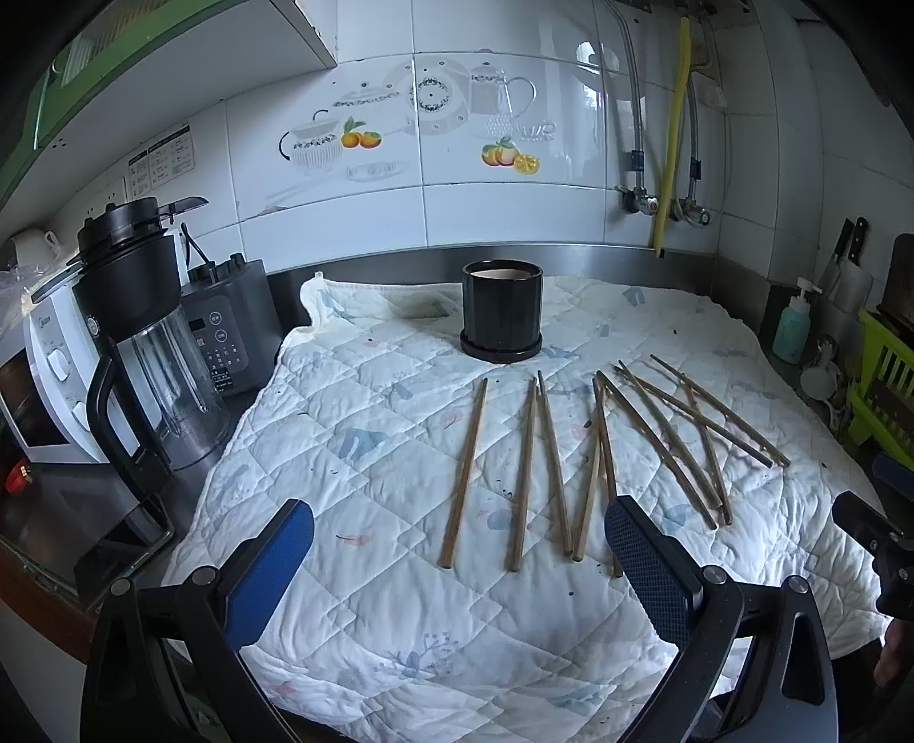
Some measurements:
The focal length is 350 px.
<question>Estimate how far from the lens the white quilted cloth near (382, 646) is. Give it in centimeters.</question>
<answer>17.9 centimeters.</answer>
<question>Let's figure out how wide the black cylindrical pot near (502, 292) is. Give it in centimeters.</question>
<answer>9.9 centimeters.</answer>
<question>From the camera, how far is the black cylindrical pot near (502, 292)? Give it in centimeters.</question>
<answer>40.0 centimeters.</answer>
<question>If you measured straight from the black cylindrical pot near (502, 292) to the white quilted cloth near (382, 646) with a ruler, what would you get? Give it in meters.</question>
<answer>0.372 meters.</answer>
